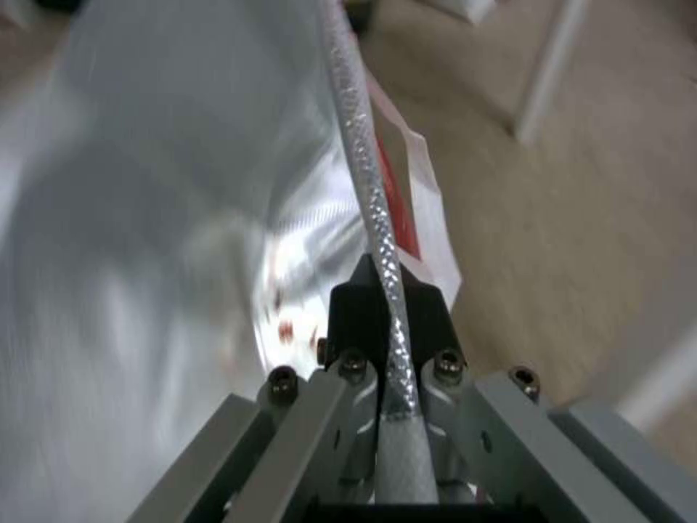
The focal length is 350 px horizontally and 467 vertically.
> i need the depth for the spot at pixel (531, 357)
About 452 millimetres
> Need depth of the spot at pixel (500, 117) from the camera.
About 778 millimetres
> The spot at pixel (475, 238) or the spot at pixel (500, 119), which one's closer?
The spot at pixel (475, 238)
> am i right that the spot at pixel (591, 262) is further from camera than the spot at pixel (610, 115)
No
> So how far away from us is the spot at pixel (494, 146) in this picture?
About 713 millimetres
